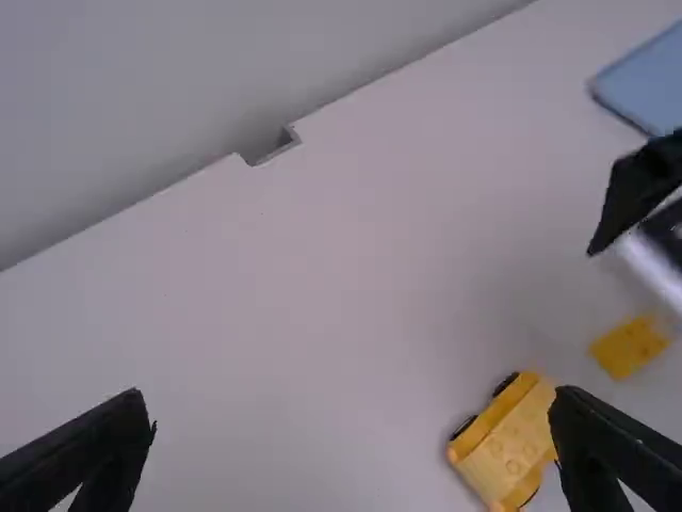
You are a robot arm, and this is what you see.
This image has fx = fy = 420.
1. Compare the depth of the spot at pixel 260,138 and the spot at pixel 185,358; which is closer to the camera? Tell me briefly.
The spot at pixel 185,358 sits closer.
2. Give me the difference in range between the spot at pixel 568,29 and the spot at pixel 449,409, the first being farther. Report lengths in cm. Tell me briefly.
24.1 centimeters.
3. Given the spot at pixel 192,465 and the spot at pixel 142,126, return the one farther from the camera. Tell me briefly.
The farther one is the spot at pixel 142,126.
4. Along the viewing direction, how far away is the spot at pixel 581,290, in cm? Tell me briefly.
It's about 37.5 centimeters away.
